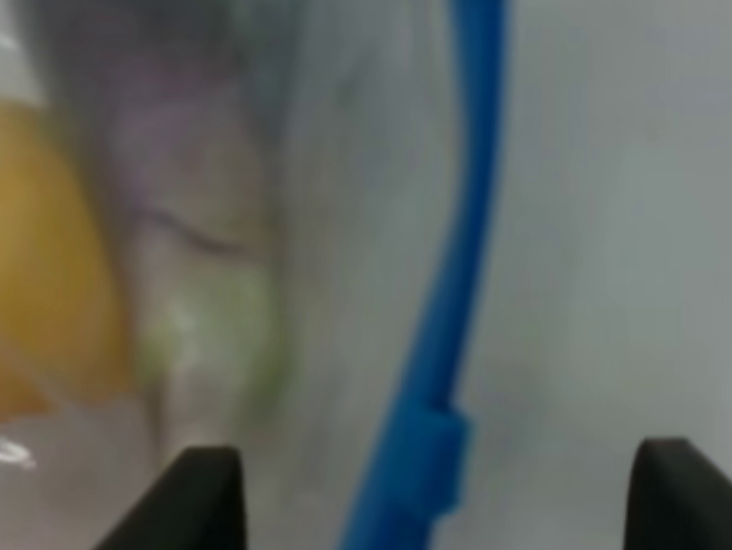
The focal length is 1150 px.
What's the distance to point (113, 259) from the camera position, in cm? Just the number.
22.2

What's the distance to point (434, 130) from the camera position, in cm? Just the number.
22.8

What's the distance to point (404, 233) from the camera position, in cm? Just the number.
22.8

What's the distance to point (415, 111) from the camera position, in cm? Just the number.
22.9

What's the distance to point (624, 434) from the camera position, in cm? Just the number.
20.3

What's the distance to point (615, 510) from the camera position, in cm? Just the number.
20.3

